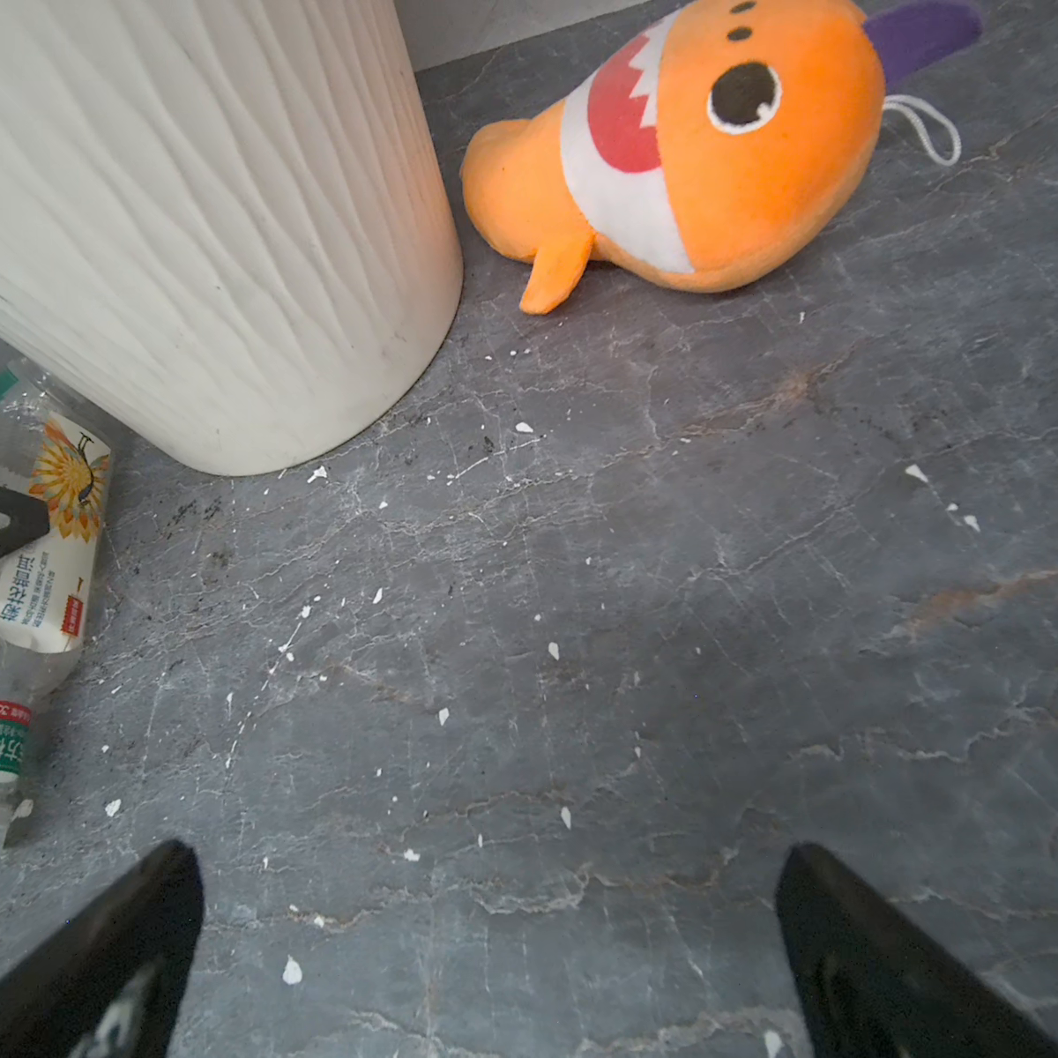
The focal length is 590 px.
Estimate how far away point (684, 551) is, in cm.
23.8
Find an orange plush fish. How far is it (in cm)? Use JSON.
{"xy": [685, 170], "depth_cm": 22.1}
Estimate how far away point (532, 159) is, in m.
0.273
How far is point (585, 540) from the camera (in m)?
0.253
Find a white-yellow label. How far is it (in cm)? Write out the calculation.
Position in the image: (39, 604)
Opposite edges: (26, 647), (94, 435)
Size in the image = √((94 - 26)² + (647 - 435)²) = 223 px
True size ≈ 11.1 cm
Depth = focal length · true size / size in the image = 590 · 11.1 / 223 = 29.4 cm
